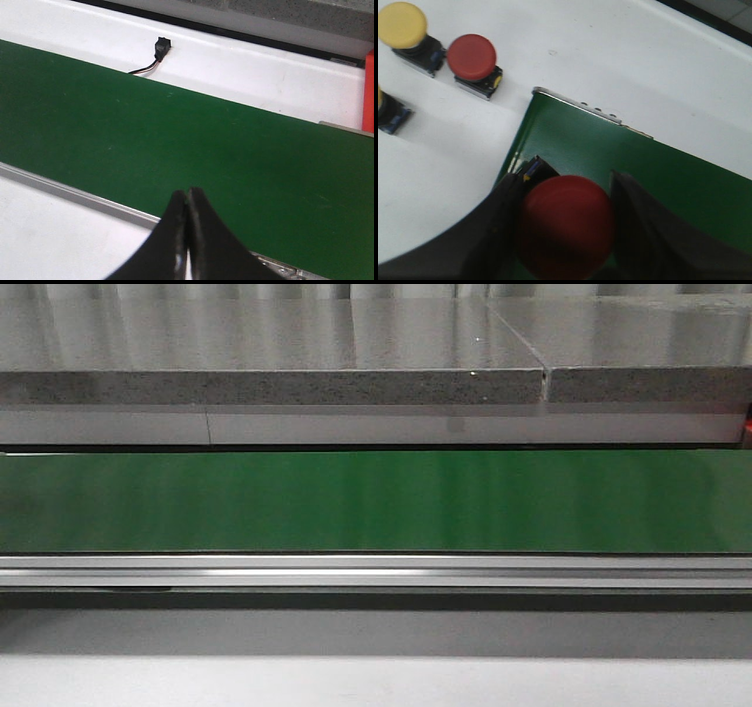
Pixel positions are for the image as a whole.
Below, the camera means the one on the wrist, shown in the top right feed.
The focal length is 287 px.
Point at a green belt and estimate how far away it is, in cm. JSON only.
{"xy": [682, 176], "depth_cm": 25.3}
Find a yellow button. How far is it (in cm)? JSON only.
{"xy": [401, 24], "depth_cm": 22.7}
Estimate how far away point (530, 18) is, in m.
0.32
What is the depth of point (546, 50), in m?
0.32
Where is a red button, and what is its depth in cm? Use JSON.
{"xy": [566, 228], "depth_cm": 10.2}
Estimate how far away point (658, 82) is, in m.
0.34
